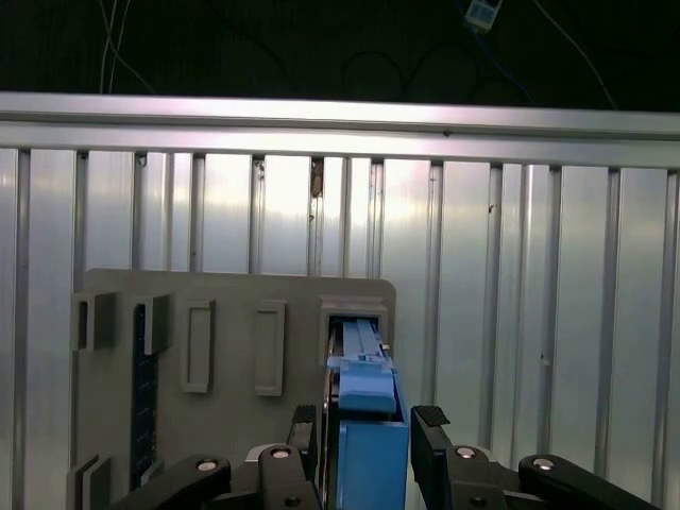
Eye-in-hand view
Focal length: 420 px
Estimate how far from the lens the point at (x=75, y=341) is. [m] Looks like 0.254 meters.
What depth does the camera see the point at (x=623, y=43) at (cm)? Its depth is about 109.7 centimeters.
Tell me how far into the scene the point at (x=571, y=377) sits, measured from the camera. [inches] Roughly 11.1 inches.
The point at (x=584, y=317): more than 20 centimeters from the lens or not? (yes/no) yes
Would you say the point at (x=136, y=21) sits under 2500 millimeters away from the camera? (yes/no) yes
